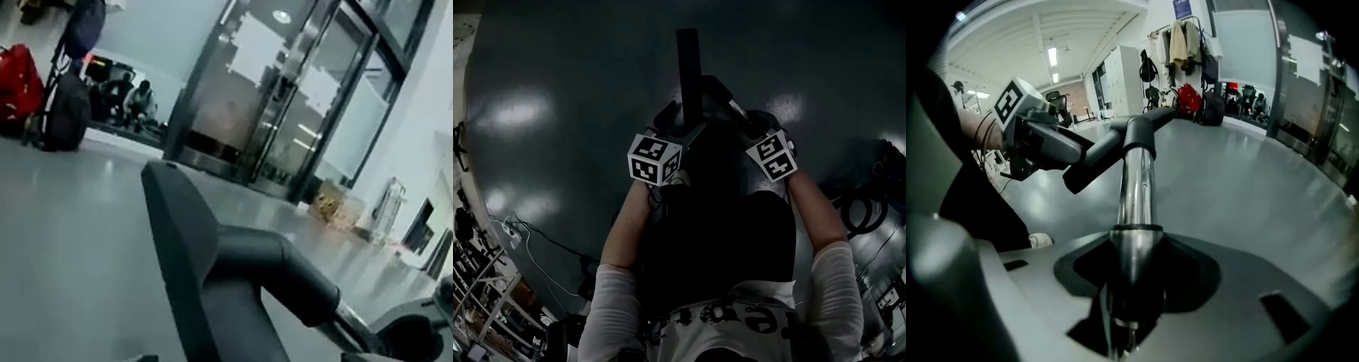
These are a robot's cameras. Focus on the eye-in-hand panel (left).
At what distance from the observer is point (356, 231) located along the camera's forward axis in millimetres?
3110

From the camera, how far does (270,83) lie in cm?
226.3

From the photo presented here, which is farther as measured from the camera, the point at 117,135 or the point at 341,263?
the point at 117,135

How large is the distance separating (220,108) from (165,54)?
663mm

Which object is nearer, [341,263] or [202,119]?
[341,263]

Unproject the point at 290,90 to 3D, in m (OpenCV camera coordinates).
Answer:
(0.643, -0.971, 2.354)

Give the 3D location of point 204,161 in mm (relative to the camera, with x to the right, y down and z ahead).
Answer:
(-212, -193, 2264)

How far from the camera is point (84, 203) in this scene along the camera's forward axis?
2.161 ft

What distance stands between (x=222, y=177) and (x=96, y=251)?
195.6cm

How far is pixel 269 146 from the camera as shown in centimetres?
243.8

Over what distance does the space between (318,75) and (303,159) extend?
98.4 cm

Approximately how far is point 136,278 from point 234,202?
3.804 feet

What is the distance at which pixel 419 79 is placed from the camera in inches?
104.90

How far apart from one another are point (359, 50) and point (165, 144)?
256.3cm

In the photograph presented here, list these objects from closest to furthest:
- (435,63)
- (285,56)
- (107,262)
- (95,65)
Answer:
(107,262)
(95,65)
(285,56)
(435,63)

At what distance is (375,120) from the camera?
2.995 m

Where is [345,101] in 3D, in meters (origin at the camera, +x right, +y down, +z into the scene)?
(1.415, -1.041, 2.596)

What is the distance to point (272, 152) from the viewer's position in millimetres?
2499

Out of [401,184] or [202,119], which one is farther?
[401,184]

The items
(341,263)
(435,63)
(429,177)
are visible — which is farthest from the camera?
(429,177)

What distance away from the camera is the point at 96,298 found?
1.066 feet

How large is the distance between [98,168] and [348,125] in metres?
2.926

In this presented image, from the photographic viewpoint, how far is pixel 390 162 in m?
2.913
